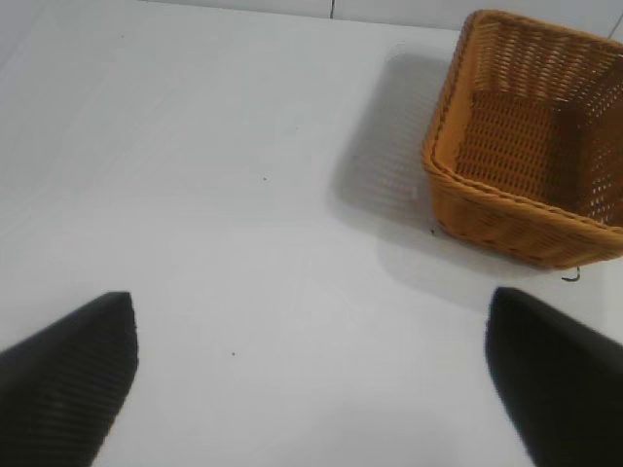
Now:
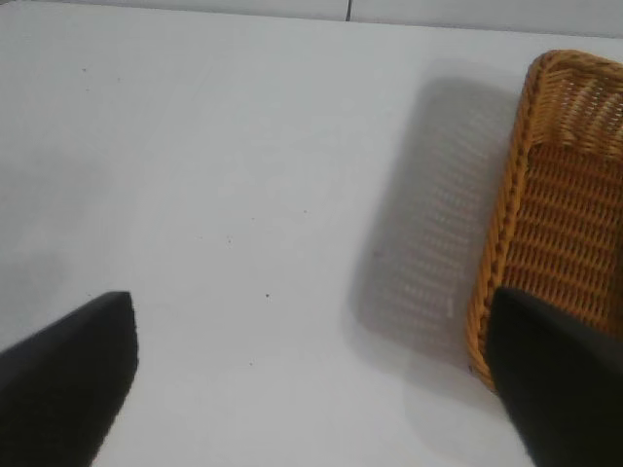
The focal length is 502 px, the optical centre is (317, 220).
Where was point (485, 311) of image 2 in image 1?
[436, 145]
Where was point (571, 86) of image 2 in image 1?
[500, 39]
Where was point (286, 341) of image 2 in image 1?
[279, 208]
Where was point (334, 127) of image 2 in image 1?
[318, 80]
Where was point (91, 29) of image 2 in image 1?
[126, 14]
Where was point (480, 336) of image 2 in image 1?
[432, 155]
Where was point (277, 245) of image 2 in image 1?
[272, 148]
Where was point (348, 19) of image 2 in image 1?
[331, 17]
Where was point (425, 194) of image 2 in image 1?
[393, 122]
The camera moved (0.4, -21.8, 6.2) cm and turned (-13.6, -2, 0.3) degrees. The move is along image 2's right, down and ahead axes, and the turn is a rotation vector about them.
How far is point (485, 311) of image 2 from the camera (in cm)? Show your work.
Same point in image 1: (436, 145)
Lens distortion: small
Corrected for the turn = (436, 145) rotated by (13.6, 2, -0.3) degrees = (463, 14)
Disparity in y = 14 − 311 = -297 px
Pixels from centre = 14 − 220 = -206 px
Depth = (focal length × move down − pixels from centre × move ahead) / disparity = (502 × (-21.8) − (-206) × 6.2) / (-297) = (-10943.6 − (-1277.2)) / (-297) = -9666.4 / (-297) = 32.5 cm
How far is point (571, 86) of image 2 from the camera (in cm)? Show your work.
Same point in image 1: (500, 39)
Lens distortion: small
Corrected for the turn = (500, 39) rotated by (13.6, 2, -0.3) degrees = (544, -117)
Disparity in y = -117 − 86 = -203 px
Pixels from centre = -117 − 220 = -337 px
Depth = (focal length × move down − pixels from centre × move ahead) / disparity = (502 × (-21.8) − (-337) × 6.2) / (-203) = (-10943.6 − (-2089.4)) / (-203) = -8854.2 / (-203) = 43.6 cm
